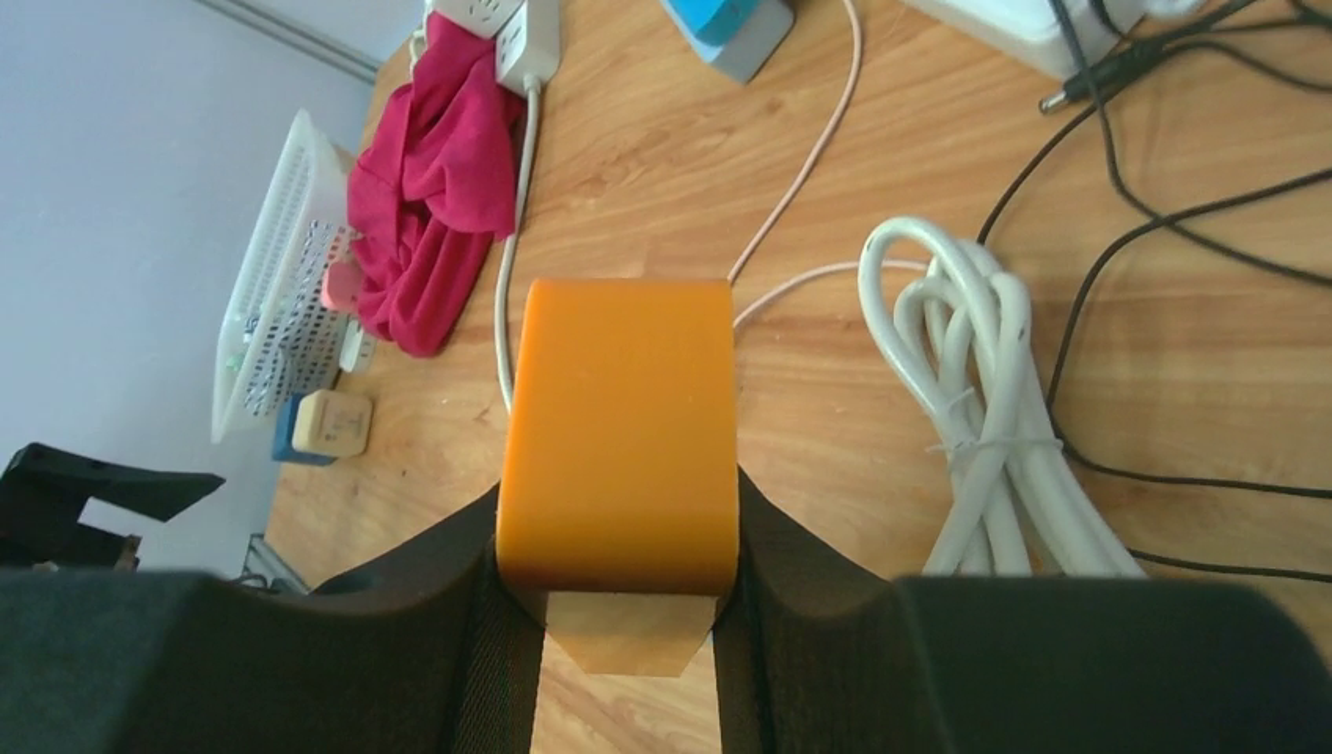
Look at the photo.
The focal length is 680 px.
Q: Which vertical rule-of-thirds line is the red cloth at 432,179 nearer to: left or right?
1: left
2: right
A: 1
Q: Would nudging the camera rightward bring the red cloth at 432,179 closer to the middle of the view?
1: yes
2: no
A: 2
